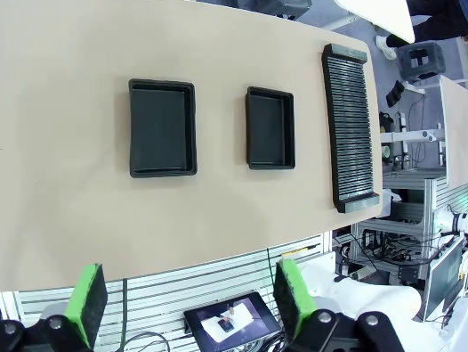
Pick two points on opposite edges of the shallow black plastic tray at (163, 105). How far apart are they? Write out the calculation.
Real span ~ 12.9 cm
Opposite edges: (131, 128), (194, 128)
Apparent span = 194 - 131 = 63 px
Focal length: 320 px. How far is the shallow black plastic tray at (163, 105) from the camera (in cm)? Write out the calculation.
Distance from the camera = focal length * real span / apparent span = 320 * 12.9 / 63 = 65.5 cm
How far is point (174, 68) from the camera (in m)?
0.662
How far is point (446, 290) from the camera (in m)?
1.515
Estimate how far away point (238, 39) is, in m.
0.726
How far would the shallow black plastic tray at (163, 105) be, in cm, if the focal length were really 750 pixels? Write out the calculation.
Distance from the camera = focal length * real span / apparent span = 750 * 12.9 / 63 = 153.6 cm
